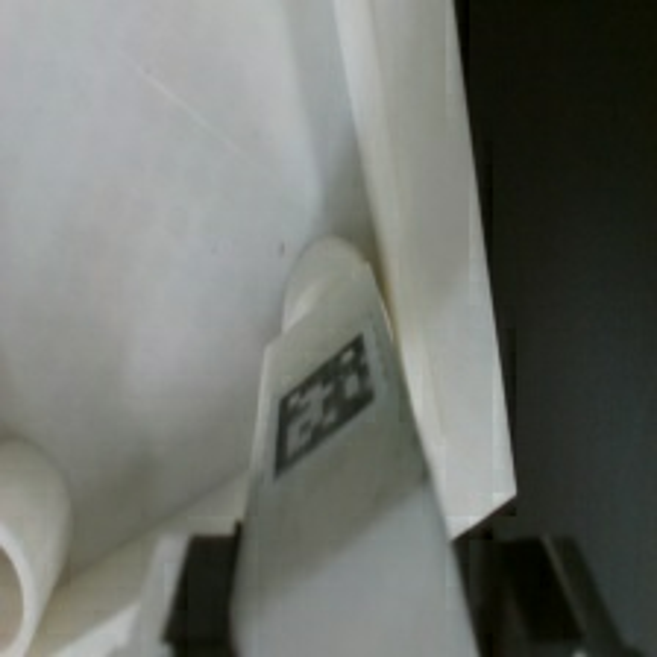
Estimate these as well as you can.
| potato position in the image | Not found |
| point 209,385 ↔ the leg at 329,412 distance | 0.082 metres |
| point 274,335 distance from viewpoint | 0.160 metres |
